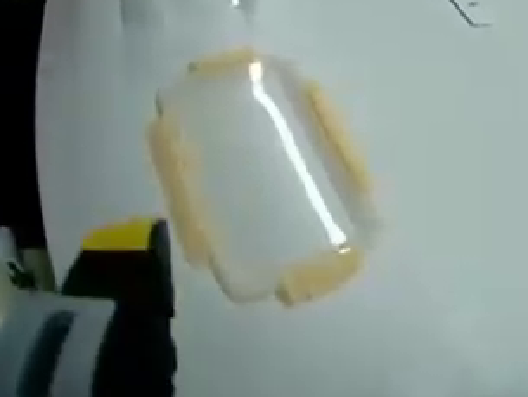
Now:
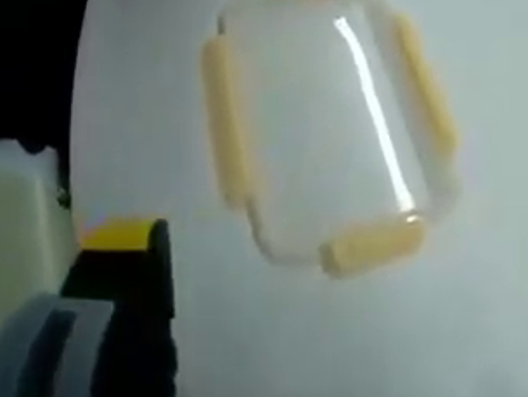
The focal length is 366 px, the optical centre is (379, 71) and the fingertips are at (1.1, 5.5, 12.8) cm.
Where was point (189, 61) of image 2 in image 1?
[137, 143]
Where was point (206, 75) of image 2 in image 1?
[154, 154]
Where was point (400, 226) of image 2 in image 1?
[337, 257]
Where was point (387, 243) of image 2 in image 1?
[330, 272]
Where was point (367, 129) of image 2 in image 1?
[296, 181]
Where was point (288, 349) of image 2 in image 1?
[266, 373]
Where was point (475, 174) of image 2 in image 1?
[395, 208]
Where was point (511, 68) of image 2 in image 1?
[413, 113]
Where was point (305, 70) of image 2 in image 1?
[237, 139]
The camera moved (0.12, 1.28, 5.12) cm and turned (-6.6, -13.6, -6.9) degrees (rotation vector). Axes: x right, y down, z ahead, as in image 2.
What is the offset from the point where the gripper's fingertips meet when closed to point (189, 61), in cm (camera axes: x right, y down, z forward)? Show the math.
Same point in image 1: (137, 143)
Lens distortion: too large to triangulate
Depth ≈ 24.3 cm
Right of the camera ≈ -14.0 cm
Down from the camera ≈ -0.7 cm
From the fingertips = (right, down, depth) - fingertips = (-14.0, -0.7, 24.3) - (1.1, 5.5, 12.8) = (-15.1, -6.2, 11.5) cm
Between the fingers? no
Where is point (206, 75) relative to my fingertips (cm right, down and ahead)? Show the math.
Same point in image 1: (154, 154)
Lens distortion: too large to triangulate
Depth ≈ 24.2 cm
Right of the camera ≈ -12.4 cm
Down from the camera ≈ 0.3 cm
From the fingertips = (right, down, depth) - fingertips = (-12.4, 0.3, 24.2) - (1.1, 5.5, 12.8) = (-13.5, -5.2, 11.4) cm
Between the fingers? no
